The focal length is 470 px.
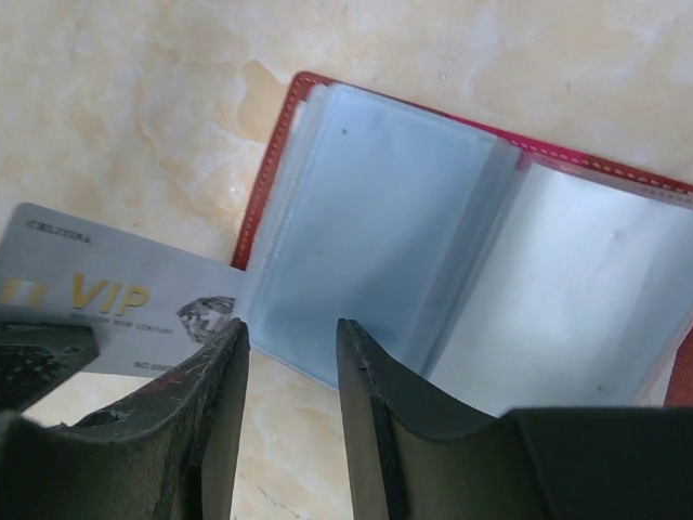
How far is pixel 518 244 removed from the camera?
154 mm

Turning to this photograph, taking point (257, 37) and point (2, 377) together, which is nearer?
point (2, 377)

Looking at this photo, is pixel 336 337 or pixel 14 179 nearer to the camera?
pixel 336 337

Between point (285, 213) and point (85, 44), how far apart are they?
143mm

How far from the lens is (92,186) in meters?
0.213

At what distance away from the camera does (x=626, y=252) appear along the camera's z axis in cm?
14.4

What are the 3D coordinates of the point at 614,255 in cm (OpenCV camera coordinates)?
(7.9, -0.1, 14.5)

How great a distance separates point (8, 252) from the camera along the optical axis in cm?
12.2

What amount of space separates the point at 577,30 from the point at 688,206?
60 mm

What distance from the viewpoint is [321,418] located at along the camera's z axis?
178 millimetres

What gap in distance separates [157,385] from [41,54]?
217mm

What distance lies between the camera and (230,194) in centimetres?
18.8

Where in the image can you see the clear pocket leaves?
[368, 228]

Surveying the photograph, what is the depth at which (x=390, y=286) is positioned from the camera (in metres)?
0.151

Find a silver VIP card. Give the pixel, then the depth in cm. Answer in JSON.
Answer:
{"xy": [107, 298], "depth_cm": 15.0}

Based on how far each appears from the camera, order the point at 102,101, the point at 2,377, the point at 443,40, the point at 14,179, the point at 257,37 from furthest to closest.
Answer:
1. the point at 14,179
2. the point at 102,101
3. the point at 257,37
4. the point at 443,40
5. the point at 2,377

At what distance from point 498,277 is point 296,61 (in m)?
0.108

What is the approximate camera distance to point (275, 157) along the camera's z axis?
0.593 feet

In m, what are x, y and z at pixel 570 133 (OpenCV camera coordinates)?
(0.068, -0.038, 0.148)
